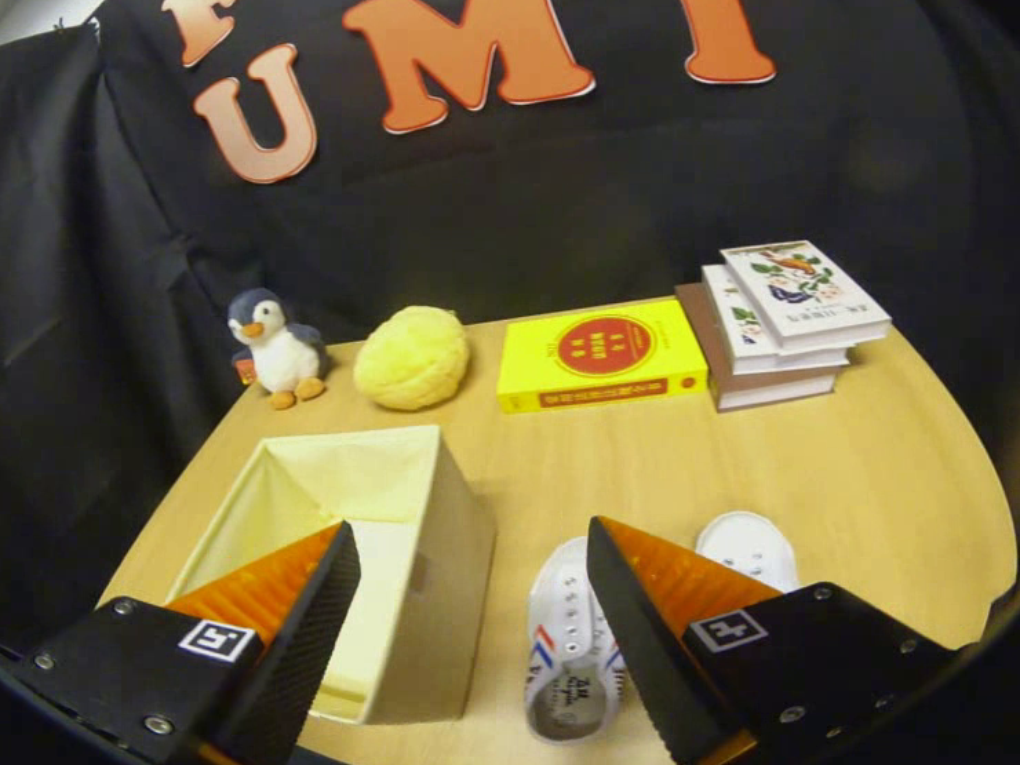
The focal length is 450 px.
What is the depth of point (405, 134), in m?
0.70
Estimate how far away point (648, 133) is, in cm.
59.1
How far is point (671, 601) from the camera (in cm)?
8.5
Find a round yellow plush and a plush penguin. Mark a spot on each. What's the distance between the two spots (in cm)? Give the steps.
Round yellow plush: at (412, 356), depth ≈ 57.7 cm
Plush penguin: at (290, 356), depth ≈ 70.9 cm
Gap across the image ≈ 22.4 cm
Depth gap = 70.9 − 57.7 = 13.2 cm
Straight-line distance = √(gap across the image² + depth gap²) = √(22.4² + 13.2²) = 26.0 cm
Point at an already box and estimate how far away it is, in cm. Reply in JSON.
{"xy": [375, 480], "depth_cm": 38.5}
